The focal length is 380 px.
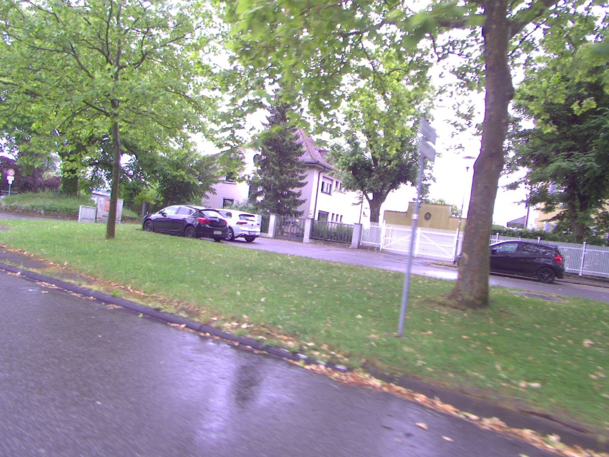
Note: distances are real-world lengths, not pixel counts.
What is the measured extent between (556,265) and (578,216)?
9.95 meters

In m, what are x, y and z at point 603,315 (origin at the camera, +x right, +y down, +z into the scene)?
(5.58, 1.57, 6.68)

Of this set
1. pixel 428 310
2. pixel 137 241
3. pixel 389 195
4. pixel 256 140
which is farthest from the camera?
pixel 389 195

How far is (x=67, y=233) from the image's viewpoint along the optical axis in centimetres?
1383

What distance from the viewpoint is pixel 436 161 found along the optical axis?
533cm

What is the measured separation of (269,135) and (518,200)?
2198 centimetres

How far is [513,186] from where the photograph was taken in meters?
20.4

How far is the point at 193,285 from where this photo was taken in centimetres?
730

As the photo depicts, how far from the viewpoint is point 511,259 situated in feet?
48.1

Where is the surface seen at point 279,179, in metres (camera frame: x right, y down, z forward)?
(-1.88, -3.55, 28.90)

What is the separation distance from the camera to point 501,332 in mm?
5662

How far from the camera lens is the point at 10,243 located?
10845 mm

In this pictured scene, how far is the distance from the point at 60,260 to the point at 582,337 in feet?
34.4

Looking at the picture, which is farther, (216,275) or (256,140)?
(216,275)

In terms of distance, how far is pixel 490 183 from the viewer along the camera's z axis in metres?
6.70

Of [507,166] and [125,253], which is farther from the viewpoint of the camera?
[125,253]

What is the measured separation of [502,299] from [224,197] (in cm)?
3266

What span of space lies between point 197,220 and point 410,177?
12.2 m

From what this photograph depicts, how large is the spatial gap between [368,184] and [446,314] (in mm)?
15979

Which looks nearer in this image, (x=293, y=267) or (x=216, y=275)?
(x=216, y=275)

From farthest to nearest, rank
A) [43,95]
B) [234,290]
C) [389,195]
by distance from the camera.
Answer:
[389,195]
[43,95]
[234,290]

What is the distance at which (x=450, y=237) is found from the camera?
25.3 metres

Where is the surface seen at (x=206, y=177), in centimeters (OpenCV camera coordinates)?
(-857, -432, 3368)
